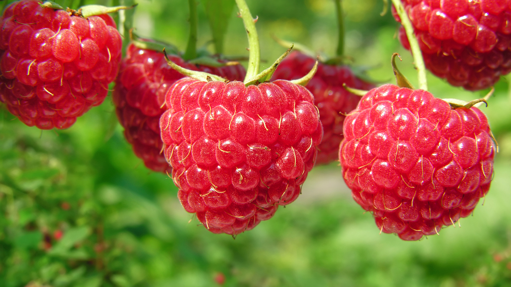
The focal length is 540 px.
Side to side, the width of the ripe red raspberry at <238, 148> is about 0.021 m.
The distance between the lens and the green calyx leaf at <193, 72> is 0.077 m.
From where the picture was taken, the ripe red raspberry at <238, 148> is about 0.070 m away.
